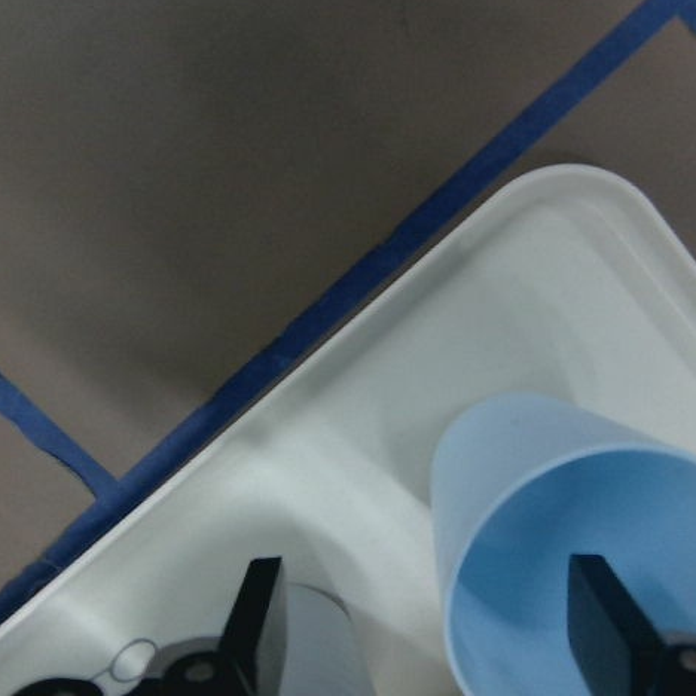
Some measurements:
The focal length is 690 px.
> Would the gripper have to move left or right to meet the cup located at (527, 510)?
right
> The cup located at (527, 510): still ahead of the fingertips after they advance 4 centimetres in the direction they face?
yes
